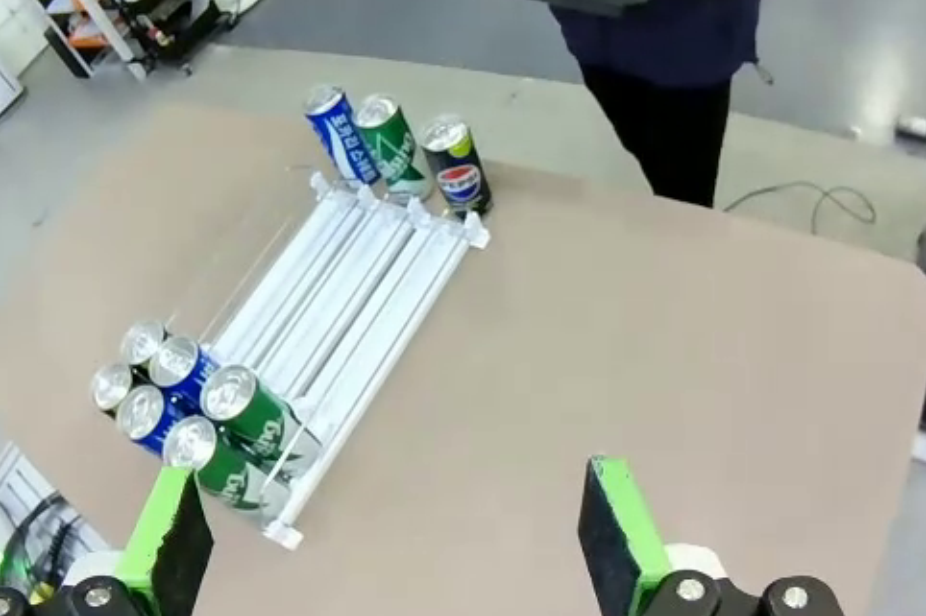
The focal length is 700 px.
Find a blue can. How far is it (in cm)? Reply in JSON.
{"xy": [327, 110], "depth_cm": 76.1}
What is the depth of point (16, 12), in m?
3.490
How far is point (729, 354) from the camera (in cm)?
57.3
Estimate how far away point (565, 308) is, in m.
0.658
